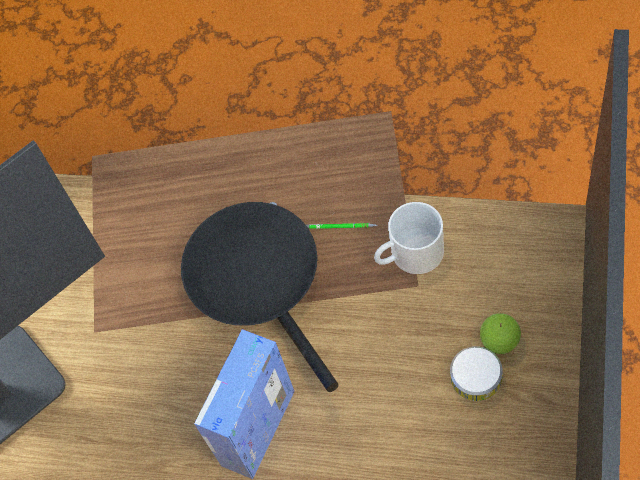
* **the mug @ (414, 234)-the box @ (246, 404) closer to camera:** the box
* **viewer distance to the pen @ (340, 225):** 2.12 m
* **the can @ (476, 373)/the spot at pixel (416, 181) farther from lens:** the spot at pixel (416, 181)
* **viewer distance to the spot at pixel (293, 387):** 2.00 m
* **the spot at pixel (249, 431) depth from viewpoint:** 1.83 m
* **depth reading for the spot at pixel (352, 430):** 1.95 m
